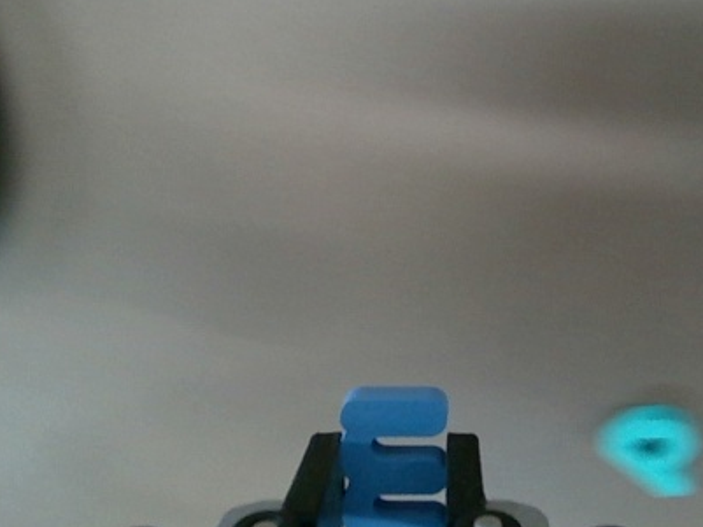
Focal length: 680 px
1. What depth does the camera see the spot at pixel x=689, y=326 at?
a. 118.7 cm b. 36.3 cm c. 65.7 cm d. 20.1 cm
d
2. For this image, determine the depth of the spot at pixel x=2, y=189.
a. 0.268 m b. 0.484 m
a
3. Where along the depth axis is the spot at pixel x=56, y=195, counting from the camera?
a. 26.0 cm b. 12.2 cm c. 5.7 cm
a
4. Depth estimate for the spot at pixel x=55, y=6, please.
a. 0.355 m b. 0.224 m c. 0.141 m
b
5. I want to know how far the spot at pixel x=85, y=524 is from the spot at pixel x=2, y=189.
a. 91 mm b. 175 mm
b
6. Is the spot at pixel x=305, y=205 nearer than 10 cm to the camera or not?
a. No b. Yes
a
